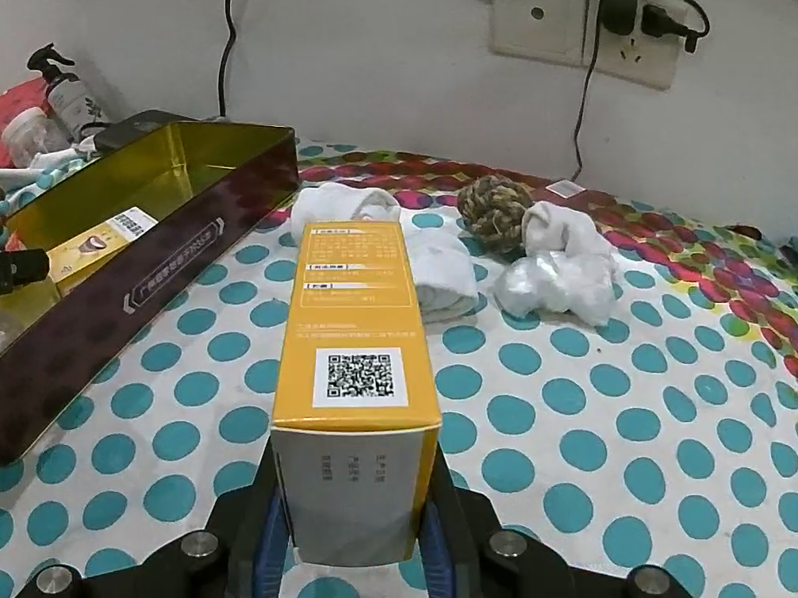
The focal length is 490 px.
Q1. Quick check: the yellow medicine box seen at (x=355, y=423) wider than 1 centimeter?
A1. Yes.

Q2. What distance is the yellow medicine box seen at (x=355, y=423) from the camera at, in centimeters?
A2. 8.3 centimeters.

